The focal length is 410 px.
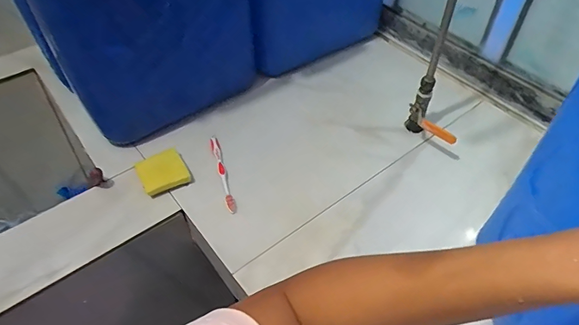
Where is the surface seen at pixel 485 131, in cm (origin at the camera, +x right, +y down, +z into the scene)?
(36.5, -5.8, 76.9)

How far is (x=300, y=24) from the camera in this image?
0.851 m

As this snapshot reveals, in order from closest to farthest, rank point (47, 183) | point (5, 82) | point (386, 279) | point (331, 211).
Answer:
point (386, 279) < point (331, 211) < point (5, 82) < point (47, 183)

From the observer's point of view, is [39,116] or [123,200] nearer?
[123,200]

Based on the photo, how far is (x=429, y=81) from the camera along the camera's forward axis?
2.253 feet

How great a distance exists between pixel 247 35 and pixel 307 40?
0.504 feet

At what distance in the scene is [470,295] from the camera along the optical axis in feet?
0.782

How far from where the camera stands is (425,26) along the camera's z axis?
878mm

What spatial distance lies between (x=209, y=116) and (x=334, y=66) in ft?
0.952

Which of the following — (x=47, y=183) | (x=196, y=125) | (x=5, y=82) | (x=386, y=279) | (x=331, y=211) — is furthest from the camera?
(x=47, y=183)

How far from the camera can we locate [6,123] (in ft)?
3.035

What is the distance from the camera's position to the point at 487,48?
0.797 m

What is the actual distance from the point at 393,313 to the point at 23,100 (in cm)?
95.5

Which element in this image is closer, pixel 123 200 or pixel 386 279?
pixel 386 279

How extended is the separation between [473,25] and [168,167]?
0.642 metres

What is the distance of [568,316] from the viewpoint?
1.155ft

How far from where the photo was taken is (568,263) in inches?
8.19

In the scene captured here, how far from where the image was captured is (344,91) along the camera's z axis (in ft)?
2.737

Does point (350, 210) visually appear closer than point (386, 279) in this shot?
No

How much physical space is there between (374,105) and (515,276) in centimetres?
60.5

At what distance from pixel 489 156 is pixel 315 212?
33.9 cm

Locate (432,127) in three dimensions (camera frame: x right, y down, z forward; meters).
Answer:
(0.240, -0.058, 0.694)

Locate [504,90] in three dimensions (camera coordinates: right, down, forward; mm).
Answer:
(417, -140, 804)
